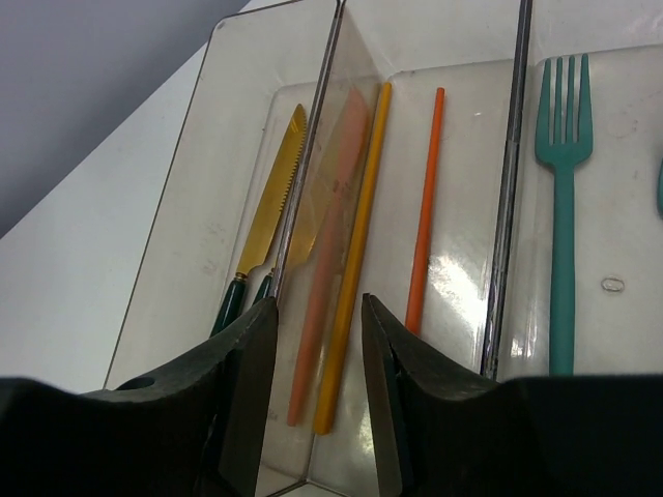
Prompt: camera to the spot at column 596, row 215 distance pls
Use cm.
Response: Roughly 17cm.

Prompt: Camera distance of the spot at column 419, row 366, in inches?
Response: The depth is 3in.

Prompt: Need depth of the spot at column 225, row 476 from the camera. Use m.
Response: Somewhere near 0.08m.

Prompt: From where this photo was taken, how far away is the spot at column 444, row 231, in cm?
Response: Approximately 20cm.

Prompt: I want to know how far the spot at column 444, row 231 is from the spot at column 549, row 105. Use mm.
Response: About 74mm, straight-line.

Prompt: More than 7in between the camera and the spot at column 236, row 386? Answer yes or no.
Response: No.

